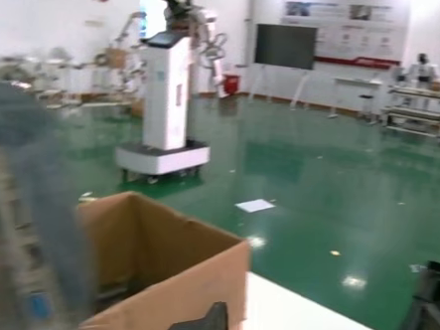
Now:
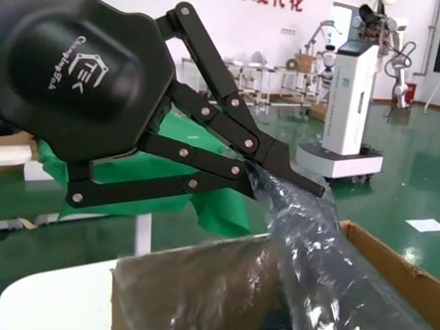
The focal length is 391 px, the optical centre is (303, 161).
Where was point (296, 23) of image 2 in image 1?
[102, 14]
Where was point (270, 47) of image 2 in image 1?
[73, 41]
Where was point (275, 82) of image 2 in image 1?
[85, 81]
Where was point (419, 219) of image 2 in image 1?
[248, 201]
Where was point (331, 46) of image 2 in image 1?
[145, 39]
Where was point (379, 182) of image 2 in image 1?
[209, 172]
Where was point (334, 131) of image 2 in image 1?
[154, 127]
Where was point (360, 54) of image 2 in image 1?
[171, 46]
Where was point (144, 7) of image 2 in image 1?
out of view
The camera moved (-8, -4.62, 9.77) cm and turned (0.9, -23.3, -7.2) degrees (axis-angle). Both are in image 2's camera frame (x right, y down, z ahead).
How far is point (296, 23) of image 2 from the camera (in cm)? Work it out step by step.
Match in image 1: (102, 14)
Lens distortion: small
Corrected for the turn = (102, 14) rotated by (-0.9, 23.3, 7.2) degrees = (293, 23)
Disparity in x = 293 - 296 = -3 px, too small to triangulate
Estimated depth ≈ 713.0 cm
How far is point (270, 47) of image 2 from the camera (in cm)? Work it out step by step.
Match in image 1: (73, 41)
Lens distortion: small
Corrected for the turn = (73, 41) rotated by (-0.9, 23.3, 7.2) degrees = (268, 47)
Disparity in x = 268 - 270 = -2 px, too small to triangulate
Estimated depth ≈ 700.2 cm
